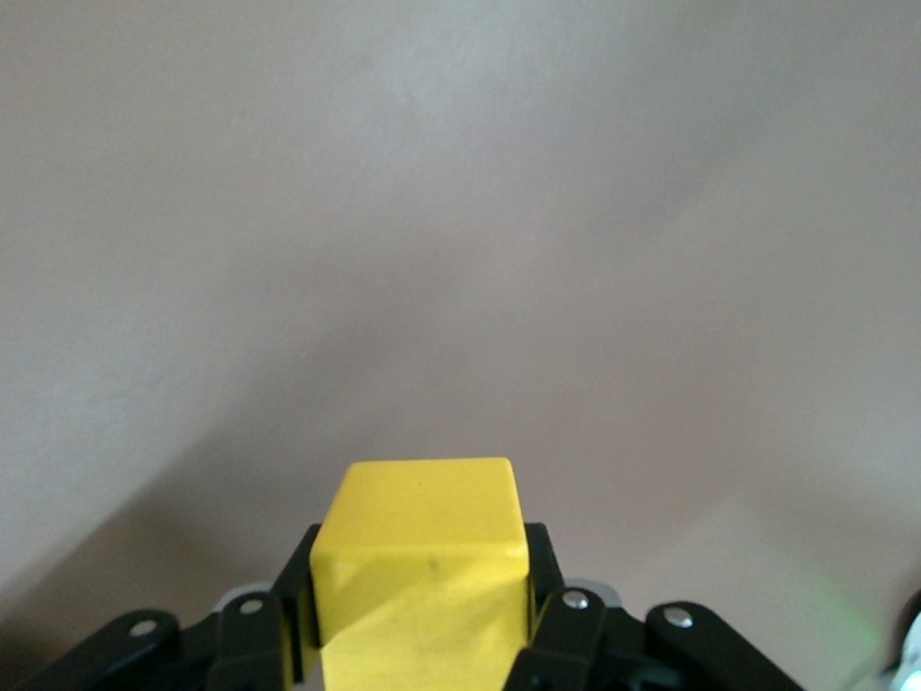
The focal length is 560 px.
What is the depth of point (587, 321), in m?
0.39
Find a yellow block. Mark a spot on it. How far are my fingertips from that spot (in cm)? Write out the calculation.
Where the fingertips would meet: pixel (427, 550), depth ≈ 16.4 cm
Yellow block: pixel (420, 547), depth ≈ 12.4 cm
Forward = object depth - fingertip depth = 12.4 - 16.4 = -4.0 cm
Right of the fingertips ≈ 0.1 cm
Down from the fingertips ≈ -1.5 cm
Straight-line distance = sqrt(forward^2 + right^2 + down^2) = sqrt((-4.0)^2 + 0.1^2 + (-1.5)^2) = 4.3 cm
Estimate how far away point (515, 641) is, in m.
0.12
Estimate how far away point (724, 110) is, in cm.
36.4
